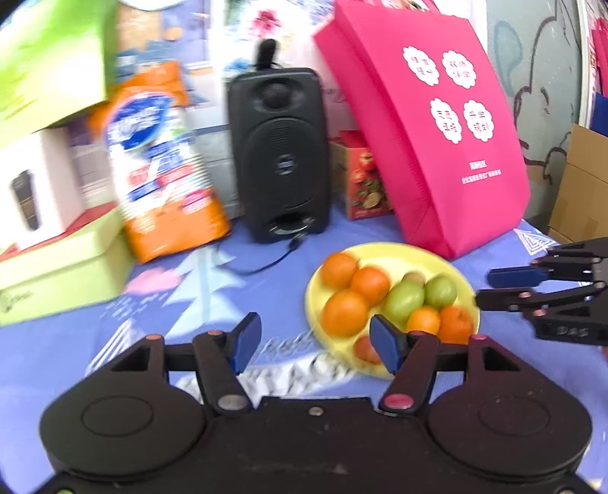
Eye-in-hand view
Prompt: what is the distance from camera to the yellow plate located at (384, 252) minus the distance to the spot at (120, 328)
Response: 0.091 m

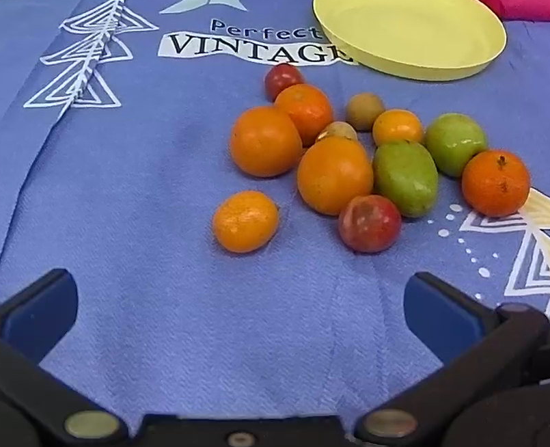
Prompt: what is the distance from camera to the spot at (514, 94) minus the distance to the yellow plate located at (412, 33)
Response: -0.060 m

